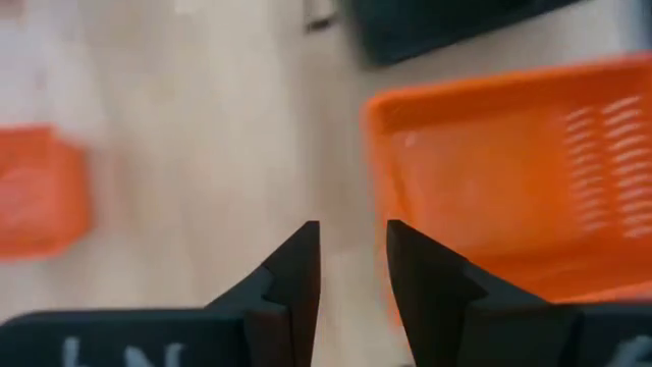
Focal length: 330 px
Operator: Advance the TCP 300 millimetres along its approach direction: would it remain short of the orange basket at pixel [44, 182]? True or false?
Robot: False.
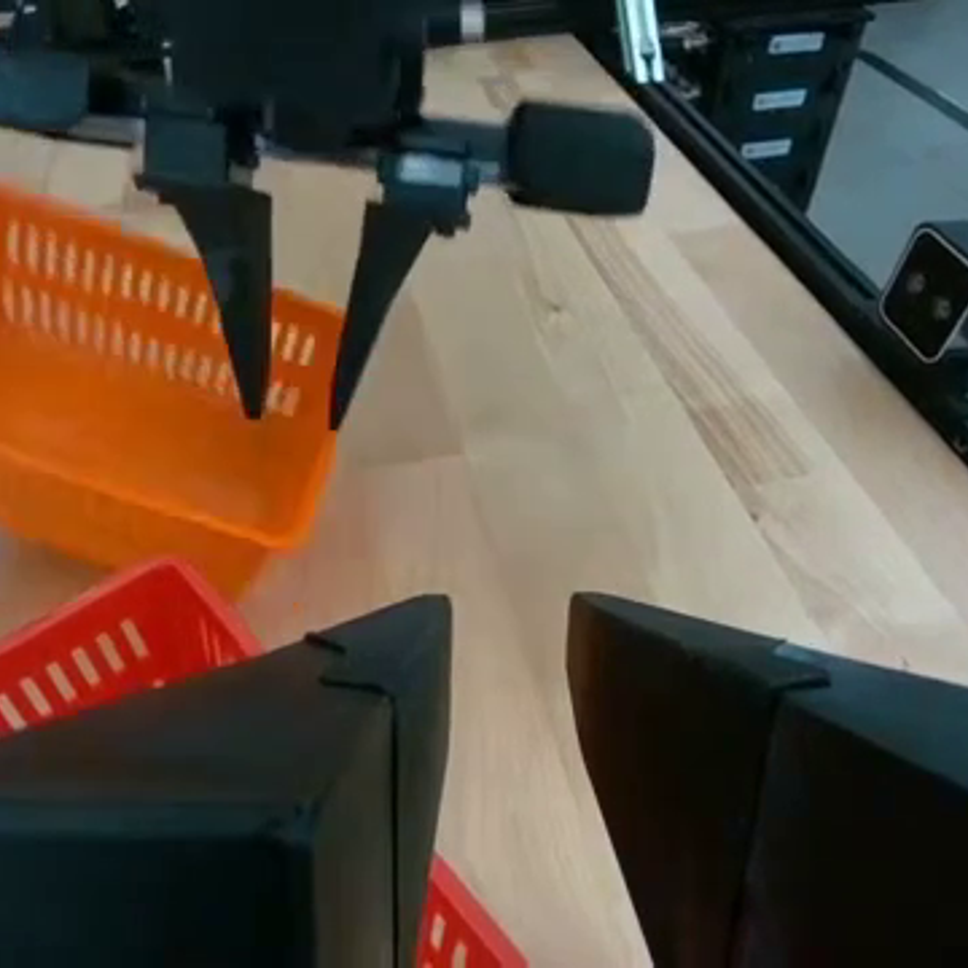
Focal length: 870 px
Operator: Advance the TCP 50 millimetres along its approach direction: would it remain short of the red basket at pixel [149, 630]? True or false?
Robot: True.
